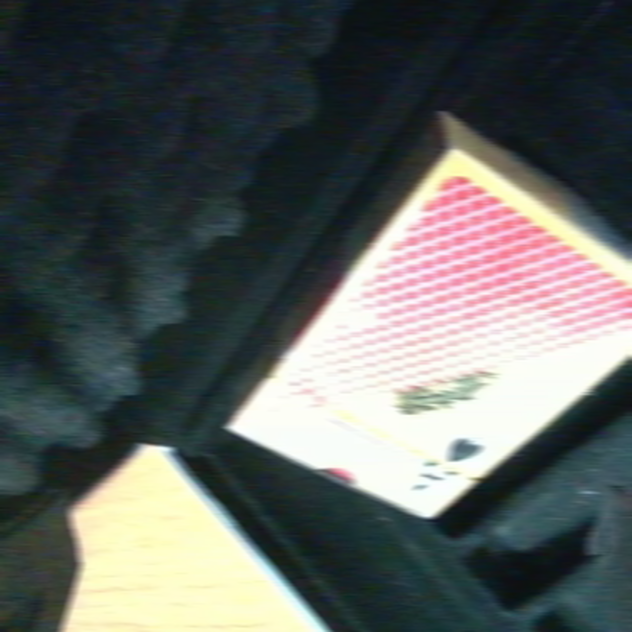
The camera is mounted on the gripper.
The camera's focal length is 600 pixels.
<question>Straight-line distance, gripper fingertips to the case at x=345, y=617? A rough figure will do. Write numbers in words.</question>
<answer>Twelve centimetres.</answer>
